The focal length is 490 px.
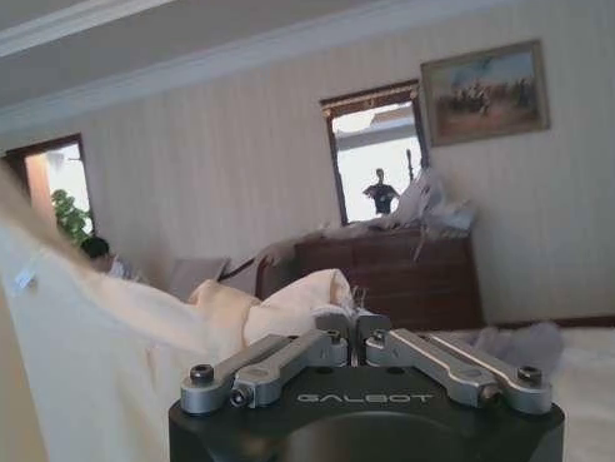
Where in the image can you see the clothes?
(81, 359)

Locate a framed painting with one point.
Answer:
(483, 94)

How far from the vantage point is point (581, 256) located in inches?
127.13

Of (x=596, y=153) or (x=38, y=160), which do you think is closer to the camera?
(x=596, y=153)

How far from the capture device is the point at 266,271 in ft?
10.503

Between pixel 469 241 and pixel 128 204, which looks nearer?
pixel 469 241

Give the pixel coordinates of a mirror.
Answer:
(376, 164)

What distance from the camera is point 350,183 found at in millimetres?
3660

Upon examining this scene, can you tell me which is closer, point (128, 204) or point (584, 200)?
point (584, 200)

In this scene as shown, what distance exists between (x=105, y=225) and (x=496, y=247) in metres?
3.368

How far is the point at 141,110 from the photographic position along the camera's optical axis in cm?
428.3

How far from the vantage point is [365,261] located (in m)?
3.241

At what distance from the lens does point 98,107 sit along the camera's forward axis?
4.439m

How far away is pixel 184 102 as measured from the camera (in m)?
4.128

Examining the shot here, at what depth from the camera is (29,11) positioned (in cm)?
310.3

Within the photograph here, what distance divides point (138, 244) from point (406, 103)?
263.5 centimetres

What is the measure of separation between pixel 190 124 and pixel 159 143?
348 millimetres

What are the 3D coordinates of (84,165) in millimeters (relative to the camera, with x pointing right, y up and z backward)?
(-2053, 603, -4551)

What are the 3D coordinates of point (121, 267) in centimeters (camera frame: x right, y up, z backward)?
(-134.2, -26.0, -360.5)

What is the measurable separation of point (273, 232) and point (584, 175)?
229.6cm

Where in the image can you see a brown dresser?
(393,276)
